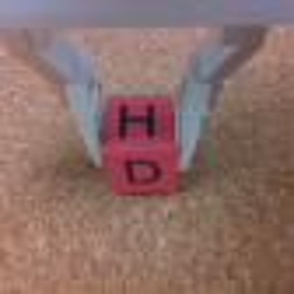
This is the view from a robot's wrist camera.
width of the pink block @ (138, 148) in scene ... 33 millimetres
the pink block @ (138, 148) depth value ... 172 millimetres
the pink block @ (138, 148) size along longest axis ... 51 millimetres
